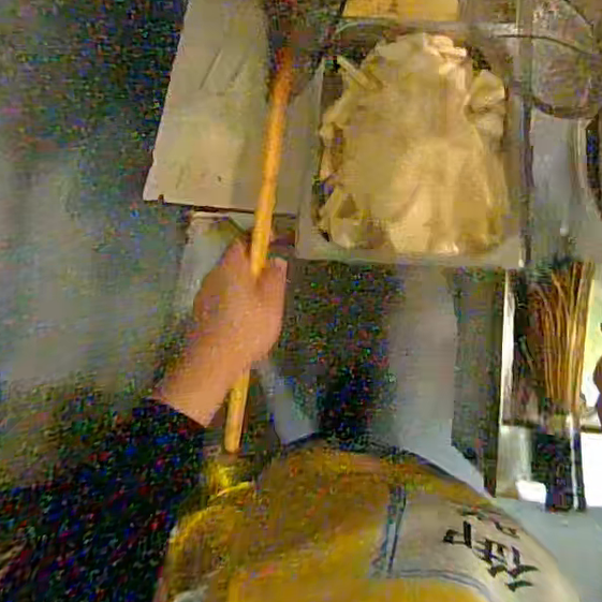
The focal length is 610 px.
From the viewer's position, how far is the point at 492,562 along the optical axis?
1.294ft

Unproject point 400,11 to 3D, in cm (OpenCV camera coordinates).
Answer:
(15.4, -45.1, 88.9)

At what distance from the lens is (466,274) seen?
0.743 m

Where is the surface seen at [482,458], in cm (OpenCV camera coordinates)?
(21.2, 17.9, 71.9)

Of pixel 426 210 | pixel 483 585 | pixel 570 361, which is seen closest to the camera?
pixel 483 585

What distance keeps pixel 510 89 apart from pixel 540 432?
41.7 cm

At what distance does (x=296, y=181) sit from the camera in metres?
0.762

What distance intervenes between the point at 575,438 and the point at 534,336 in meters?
0.117

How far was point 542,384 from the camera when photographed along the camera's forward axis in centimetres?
68.9

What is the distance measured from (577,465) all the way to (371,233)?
0.348 metres

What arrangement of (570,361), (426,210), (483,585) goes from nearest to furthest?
(483,585) → (570,361) → (426,210)

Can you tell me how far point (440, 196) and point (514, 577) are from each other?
17.93 inches

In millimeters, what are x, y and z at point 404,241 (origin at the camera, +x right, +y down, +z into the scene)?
(130, -74, 753)

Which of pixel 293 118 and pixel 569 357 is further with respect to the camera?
pixel 293 118

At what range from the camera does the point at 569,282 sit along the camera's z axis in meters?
0.674

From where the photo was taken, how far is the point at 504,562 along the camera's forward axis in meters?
0.398

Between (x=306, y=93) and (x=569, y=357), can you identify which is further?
(x=306, y=93)

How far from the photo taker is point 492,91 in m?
0.743

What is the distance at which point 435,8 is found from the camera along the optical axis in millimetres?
875

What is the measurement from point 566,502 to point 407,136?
0.443 meters

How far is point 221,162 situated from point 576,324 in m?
0.534

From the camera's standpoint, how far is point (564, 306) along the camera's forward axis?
2.213ft

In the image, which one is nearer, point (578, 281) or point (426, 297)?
point (578, 281)
